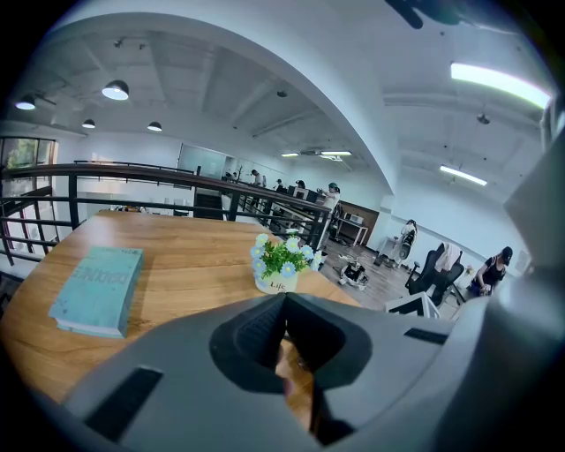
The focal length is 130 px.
(1) What's the camera depth reading for the black railing at pixel (177,174)?
Solution: It's 0.7 meters away.
(2) Estimate how far from the lens pixel (230,136) is.
Solution: It's roughly 4.7 meters from the lens.
(3) How far is pixel (317,132) from where the picture was taken?
Solution: That's 3.6 meters.
